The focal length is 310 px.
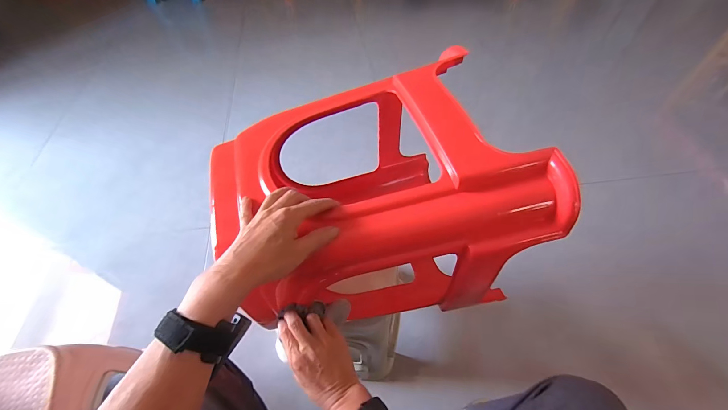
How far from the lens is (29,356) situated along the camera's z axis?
563 mm

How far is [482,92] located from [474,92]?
0.162ft

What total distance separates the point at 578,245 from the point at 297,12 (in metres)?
2.395

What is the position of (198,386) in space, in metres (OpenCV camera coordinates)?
(-0.141, 0.154, 0.266)

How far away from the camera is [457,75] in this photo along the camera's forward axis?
2113 millimetres

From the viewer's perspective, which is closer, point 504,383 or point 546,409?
point 546,409

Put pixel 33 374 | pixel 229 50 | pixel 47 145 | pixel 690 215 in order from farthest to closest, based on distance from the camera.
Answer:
pixel 229 50 → pixel 690 215 → pixel 47 145 → pixel 33 374

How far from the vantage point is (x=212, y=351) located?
28.4cm

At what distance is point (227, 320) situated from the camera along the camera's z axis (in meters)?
0.299

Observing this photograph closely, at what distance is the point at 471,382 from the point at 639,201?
1397 millimetres

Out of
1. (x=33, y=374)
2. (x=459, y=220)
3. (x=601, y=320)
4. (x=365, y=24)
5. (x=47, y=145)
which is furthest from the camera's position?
(x=365, y=24)

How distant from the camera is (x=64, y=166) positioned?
1214 millimetres

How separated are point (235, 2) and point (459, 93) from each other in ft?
5.375

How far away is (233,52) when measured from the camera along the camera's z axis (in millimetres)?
1859

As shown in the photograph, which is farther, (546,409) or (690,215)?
(690,215)

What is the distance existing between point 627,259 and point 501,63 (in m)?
1.459

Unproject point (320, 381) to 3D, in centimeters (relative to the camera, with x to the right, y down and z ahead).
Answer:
(-5.9, 24.0, 42.7)

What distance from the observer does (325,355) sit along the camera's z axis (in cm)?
43.8

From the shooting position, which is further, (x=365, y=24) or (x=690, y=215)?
(x=365, y=24)

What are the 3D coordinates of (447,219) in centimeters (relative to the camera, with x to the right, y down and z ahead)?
(11.2, 1.9, 42.0)

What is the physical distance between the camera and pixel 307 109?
538mm

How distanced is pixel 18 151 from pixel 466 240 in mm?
1647

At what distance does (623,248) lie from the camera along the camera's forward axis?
1.116 meters
